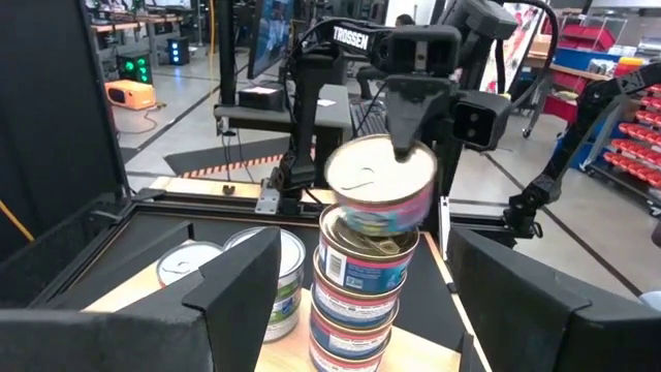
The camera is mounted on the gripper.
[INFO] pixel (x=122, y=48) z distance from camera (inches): 193
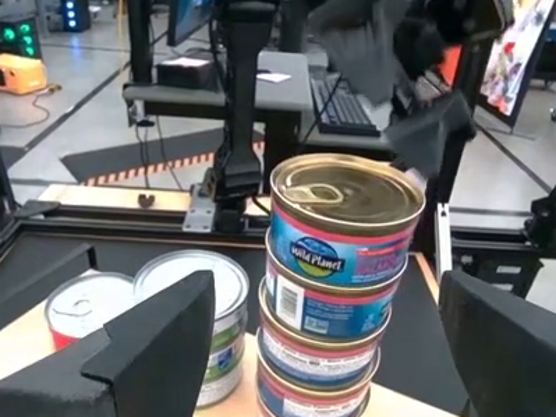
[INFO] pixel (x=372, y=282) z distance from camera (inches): 9
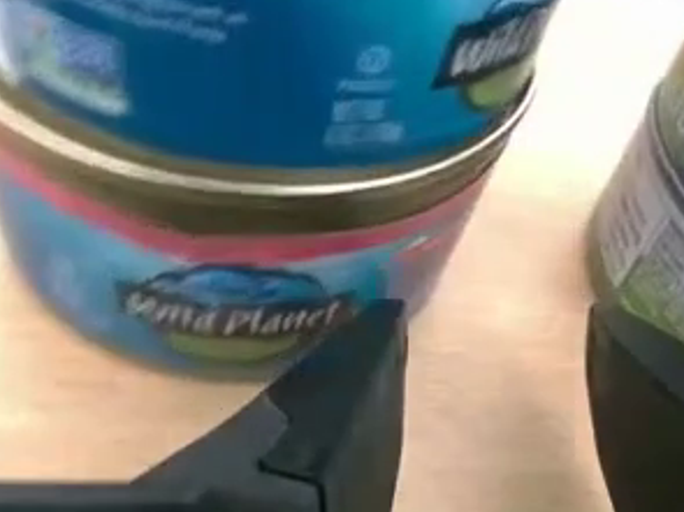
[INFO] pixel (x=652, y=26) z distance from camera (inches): 8
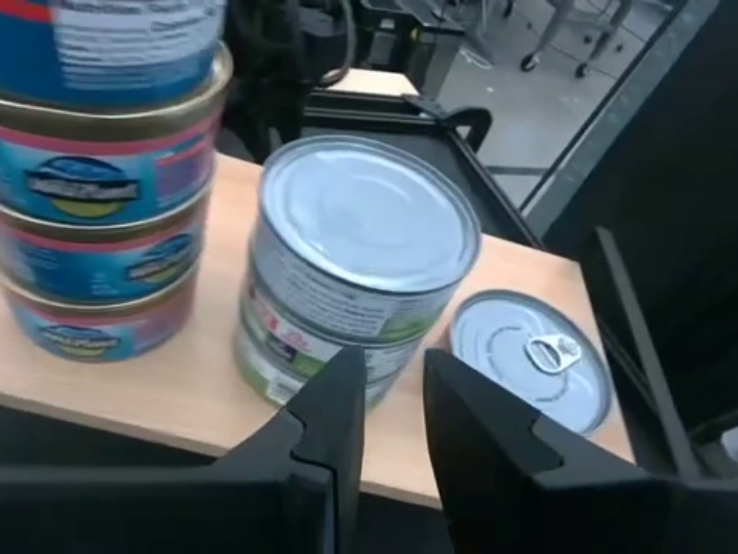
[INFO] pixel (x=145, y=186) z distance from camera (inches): 6
